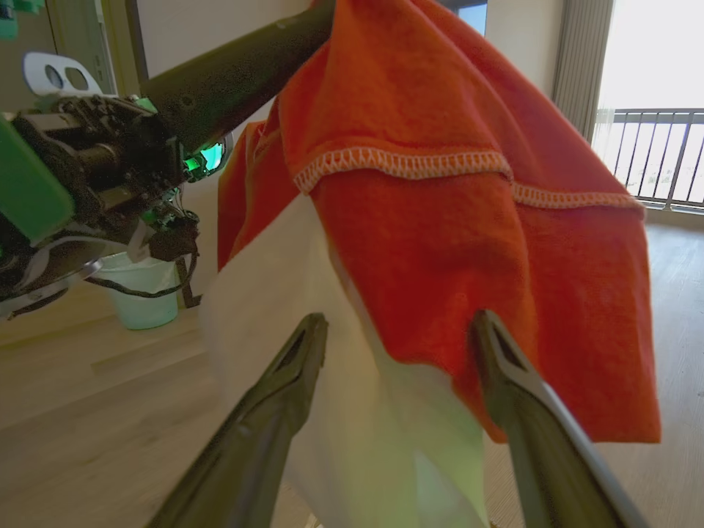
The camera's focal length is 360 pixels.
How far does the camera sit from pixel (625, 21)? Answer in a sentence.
Pixel (625, 21) lies at roughly 253.5 cm from the camera.
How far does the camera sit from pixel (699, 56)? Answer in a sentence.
Pixel (699, 56) lies at roughly 226.2 cm from the camera.
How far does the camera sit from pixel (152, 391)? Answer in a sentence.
Pixel (152, 391) lies at roughly 102.5 cm from the camera.
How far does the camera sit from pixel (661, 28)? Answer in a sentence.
Pixel (661, 28) lies at roughly 238.6 cm from the camera.
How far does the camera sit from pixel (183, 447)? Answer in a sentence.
Pixel (183, 447) lies at roughly 81.7 cm from the camera.
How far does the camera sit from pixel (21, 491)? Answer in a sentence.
Pixel (21, 491) lies at roughly 74.5 cm from the camera.
